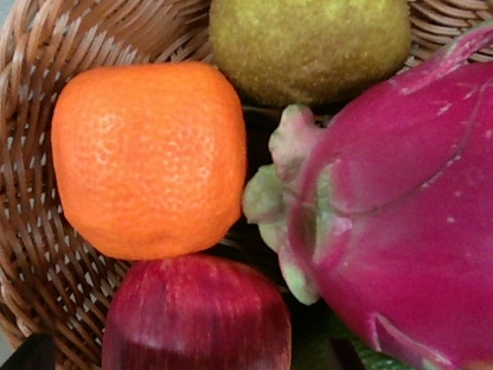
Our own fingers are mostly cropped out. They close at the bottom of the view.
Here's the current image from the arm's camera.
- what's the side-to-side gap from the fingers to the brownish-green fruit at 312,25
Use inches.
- 1.5 in right.
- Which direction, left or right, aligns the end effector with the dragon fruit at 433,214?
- Right.
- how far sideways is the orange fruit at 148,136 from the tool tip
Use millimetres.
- 11 mm left.
